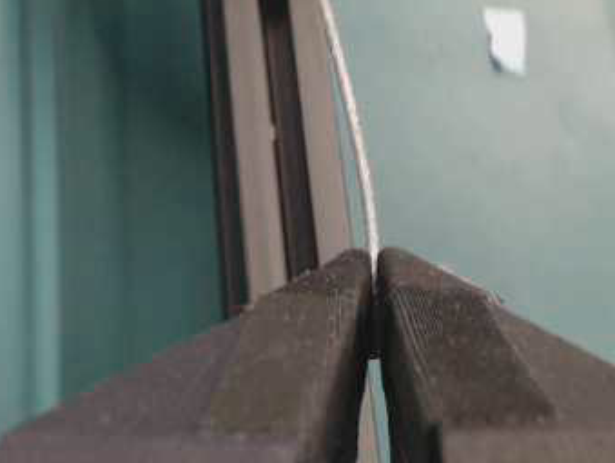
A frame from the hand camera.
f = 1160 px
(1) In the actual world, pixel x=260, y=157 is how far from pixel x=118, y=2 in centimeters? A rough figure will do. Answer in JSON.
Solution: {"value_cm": 7}
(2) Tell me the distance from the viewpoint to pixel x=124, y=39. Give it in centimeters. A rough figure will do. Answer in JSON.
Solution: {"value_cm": 25}
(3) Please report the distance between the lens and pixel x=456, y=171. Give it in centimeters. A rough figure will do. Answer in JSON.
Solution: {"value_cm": 26}
